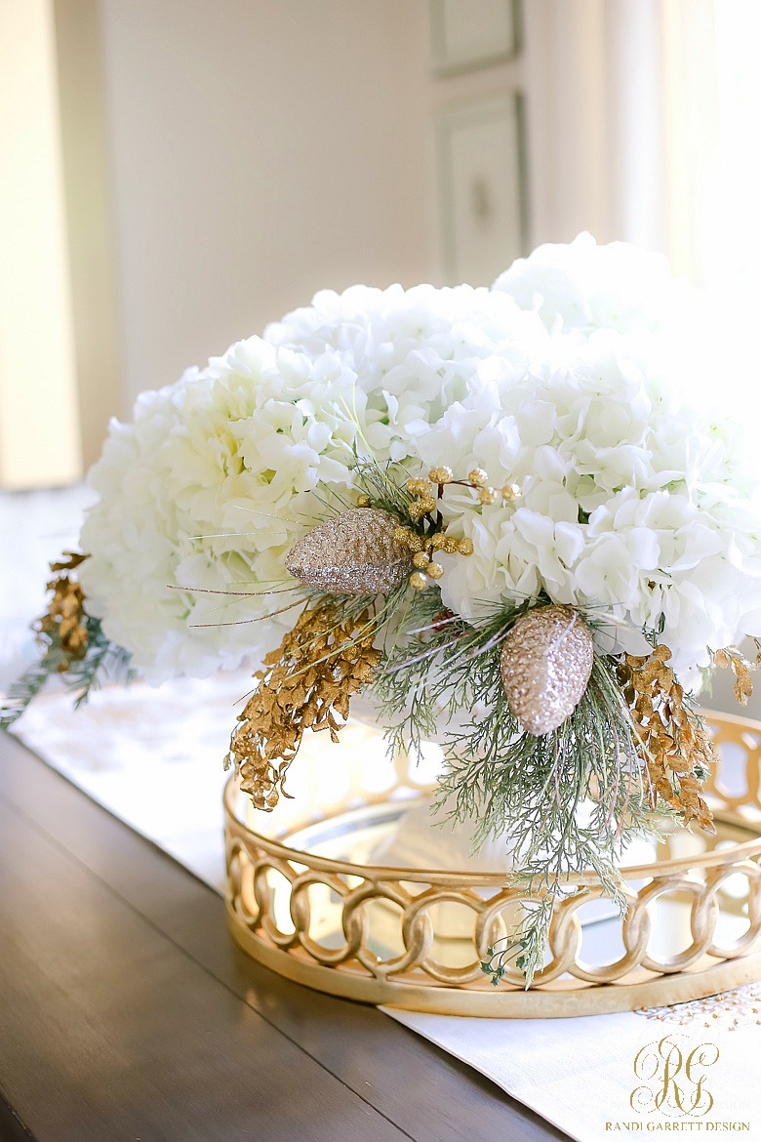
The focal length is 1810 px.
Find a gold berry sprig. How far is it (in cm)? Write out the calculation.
Location: (435, 521)
Opposite edges: (410, 584), (473, 469)
Apparent size = √((473 − 410)² + (584 − 469)²) = 131 px
Real size ≈ 6.4 cm
Depth = focal length × real size / apparent size = 1810 × 6.4 / 131 = 88.4 cm
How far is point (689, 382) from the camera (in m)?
0.881
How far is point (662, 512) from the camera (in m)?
0.847
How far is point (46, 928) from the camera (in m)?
1.065
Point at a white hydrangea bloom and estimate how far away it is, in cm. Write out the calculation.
Location: (211, 505)
Opposite edges: (133, 652), (297, 354)
Apparent size = √((297 − 133)² + (652 − 354)²) = 340 px
Real size ≈ 18.5 cm
Depth = focal length × real size / apparent size = 1810 × 18.5 / 340 = 98.5 cm
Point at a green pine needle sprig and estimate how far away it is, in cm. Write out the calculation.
Location: (520, 768)
Opposite edges: (415, 601), (620, 909)
Apparent size = √((620 − 415)² + (909 − 601)²) = 370 px
Real size ≈ 18.1 cm
Depth = focal length × real size / apparent size = 1810 × 18.1 / 370 = 88.5 cm
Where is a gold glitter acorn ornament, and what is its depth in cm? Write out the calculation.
Location: (546, 666)
Opposite edges: (534, 734), (558, 604)
Apparent size = √((558 − 534)² + (734 − 604)²) = 132 px
Real size ≈ 6.0 cm
Depth = focal length × real size / apparent size = 1810 × 6.0 / 132 = 82.3 cm
